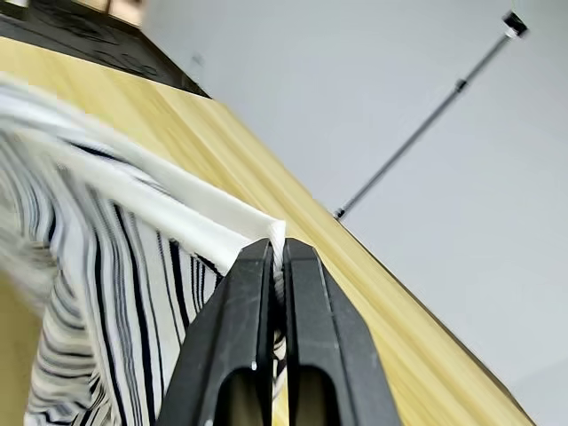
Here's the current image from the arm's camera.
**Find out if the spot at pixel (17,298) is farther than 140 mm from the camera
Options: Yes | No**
Yes

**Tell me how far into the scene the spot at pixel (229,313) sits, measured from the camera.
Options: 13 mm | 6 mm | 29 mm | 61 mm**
61 mm

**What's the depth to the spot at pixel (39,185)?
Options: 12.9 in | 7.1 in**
7.1 in

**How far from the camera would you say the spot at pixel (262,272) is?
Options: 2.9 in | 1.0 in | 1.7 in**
2.9 in

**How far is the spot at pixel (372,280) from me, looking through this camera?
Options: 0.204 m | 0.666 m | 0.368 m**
0.666 m

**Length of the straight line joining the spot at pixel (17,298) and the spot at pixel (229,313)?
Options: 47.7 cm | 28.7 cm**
28.7 cm

